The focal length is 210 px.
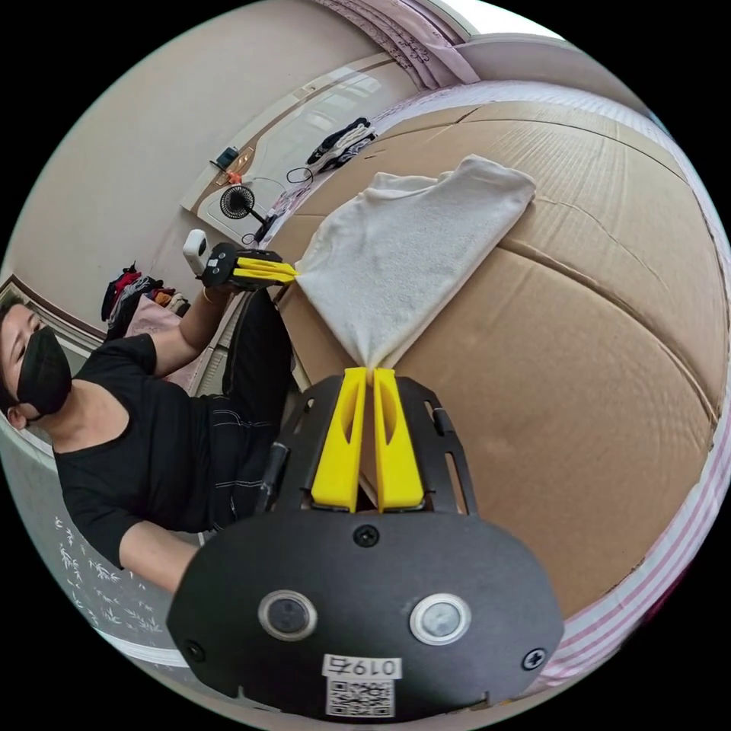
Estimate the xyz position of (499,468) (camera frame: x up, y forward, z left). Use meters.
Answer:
(-0.080, 0.146, -0.109)

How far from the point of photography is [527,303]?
167 millimetres

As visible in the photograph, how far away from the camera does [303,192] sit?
994mm

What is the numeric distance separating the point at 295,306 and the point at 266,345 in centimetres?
37.6

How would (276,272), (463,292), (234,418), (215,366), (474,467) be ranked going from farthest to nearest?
(215,366)
(234,418)
(276,272)
(463,292)
(474,467)

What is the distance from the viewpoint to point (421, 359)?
0.734ft

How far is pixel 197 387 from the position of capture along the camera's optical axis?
128.6cm

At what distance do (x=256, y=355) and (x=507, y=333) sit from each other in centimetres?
74.3

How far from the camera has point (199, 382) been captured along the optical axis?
4.198 ft

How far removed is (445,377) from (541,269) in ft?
0.52

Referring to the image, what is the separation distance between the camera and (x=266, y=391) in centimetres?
70.0

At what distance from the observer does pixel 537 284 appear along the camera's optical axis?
0.16 m

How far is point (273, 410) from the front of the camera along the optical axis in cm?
69.6

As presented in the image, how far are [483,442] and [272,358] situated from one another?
2.400ft

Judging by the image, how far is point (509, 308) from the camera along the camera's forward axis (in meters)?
0.18

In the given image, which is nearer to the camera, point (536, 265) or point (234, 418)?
point (536, 265)

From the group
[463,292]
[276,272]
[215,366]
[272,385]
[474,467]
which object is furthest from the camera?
[215,366]

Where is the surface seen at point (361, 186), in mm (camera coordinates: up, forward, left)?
(562, 506, 18)

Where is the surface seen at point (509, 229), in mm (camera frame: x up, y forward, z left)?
(172, 191, -174)

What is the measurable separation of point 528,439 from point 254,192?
6.108 ft

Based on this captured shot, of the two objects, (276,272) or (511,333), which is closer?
(511,333)

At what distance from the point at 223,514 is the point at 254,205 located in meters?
1.76

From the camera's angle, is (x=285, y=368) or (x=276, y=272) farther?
(x=285, y=368)
